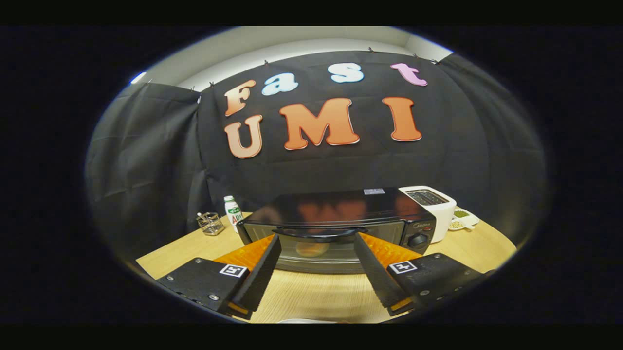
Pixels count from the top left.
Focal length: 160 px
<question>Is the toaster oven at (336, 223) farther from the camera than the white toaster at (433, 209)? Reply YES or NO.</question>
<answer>NO</answer>
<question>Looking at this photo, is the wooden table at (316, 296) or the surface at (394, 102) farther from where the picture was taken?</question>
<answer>The surface at (394, 102), by depth.</answer>
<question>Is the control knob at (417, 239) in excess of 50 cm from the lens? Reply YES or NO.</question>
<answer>NO</answer>
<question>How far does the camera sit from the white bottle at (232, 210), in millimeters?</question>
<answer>I'd estimate 651 mm.</answer>
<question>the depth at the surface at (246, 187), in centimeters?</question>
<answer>Depth: 105.0 cm.</answer>
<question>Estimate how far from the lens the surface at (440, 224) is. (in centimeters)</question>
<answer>I'd say 31.3 cm.</answer>
